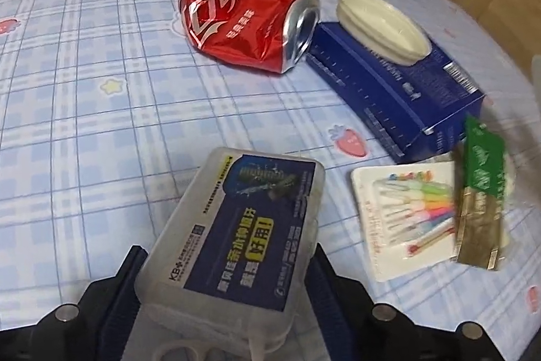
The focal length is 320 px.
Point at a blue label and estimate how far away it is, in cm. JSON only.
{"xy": [245, 261], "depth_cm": 10.0}
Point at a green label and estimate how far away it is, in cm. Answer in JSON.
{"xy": [484, 147], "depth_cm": 19.0}
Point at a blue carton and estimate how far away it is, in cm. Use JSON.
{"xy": [416, 107], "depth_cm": 18.3}
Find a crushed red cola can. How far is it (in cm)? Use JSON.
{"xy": [241, 17], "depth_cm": 22.5}
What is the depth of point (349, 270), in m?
0.161
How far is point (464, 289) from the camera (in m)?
0.163
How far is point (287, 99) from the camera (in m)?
0.225
